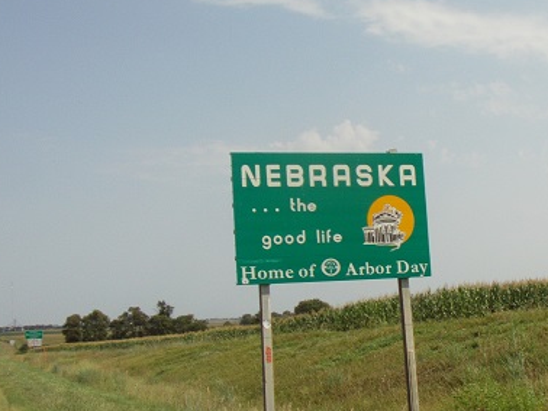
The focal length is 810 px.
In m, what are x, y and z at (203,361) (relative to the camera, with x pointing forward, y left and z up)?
(40.26, 3.38, -7.58)

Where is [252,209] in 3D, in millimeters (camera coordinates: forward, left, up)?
(11353, 284, -50)

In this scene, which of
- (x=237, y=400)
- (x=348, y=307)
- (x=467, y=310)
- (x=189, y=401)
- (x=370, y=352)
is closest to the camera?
(x=189, y=401)

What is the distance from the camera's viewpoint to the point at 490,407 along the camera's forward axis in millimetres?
14368

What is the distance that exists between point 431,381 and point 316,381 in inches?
230

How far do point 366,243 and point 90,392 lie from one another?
17347mm

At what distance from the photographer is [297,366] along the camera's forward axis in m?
30.8

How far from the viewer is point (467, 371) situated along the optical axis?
65.6 feet

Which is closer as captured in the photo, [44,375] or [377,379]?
[377,379]

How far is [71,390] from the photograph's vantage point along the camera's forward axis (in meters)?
27.6

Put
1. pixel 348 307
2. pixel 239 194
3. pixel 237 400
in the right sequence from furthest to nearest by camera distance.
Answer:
pixel 348 307 → pixel 237 400 → pixel 239 194

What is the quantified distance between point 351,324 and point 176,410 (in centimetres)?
2652

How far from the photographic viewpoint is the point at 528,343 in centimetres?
2094

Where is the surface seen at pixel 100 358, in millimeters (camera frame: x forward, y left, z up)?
(62872, 12909, -11469)

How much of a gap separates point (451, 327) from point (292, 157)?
61.7 feet

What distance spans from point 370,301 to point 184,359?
10.8 meters

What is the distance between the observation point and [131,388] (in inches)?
1113

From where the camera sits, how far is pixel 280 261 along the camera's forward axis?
11.3 meters

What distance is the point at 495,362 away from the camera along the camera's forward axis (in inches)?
809

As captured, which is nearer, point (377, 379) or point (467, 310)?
point (377, 379)

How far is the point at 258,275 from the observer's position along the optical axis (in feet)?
36.7

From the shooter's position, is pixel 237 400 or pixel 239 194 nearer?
pixel 239 194

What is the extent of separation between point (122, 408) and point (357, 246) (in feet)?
35.7
